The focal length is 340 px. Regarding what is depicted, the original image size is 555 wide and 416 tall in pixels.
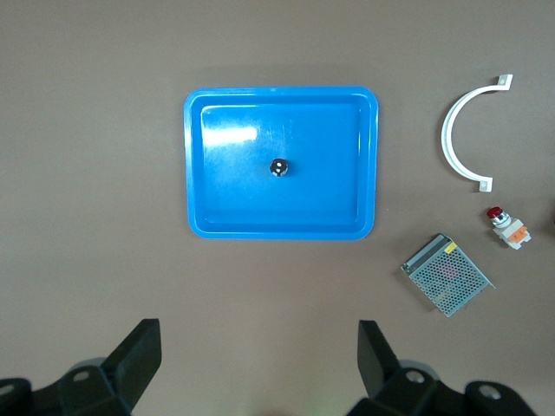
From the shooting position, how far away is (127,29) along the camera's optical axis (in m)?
0.589

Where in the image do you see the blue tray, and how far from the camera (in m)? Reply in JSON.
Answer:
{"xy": [200, 173], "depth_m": 0.618}

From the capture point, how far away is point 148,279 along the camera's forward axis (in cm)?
66.4

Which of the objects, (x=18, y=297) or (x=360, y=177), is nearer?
(x=360, y=177)

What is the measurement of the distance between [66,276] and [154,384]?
289 millimetres

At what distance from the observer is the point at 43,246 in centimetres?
66.3

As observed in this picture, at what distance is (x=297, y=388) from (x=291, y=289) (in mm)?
216

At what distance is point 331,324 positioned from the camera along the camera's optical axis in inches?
26.09

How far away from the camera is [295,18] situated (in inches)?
22.60

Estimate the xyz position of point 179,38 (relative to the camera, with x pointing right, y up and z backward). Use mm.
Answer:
(-178, 305, -588)

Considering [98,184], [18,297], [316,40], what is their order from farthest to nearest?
[18,297] > [98,184] > [316,40]

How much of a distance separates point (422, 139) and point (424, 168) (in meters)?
0.051

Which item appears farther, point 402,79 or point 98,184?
point 98,184

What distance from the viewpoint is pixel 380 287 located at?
0.646 metres

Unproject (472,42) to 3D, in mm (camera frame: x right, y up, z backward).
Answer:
(327, 289, -567)

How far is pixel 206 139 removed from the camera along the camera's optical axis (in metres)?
0.614

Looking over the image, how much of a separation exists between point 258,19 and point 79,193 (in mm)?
464

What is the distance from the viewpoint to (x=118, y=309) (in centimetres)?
67.8
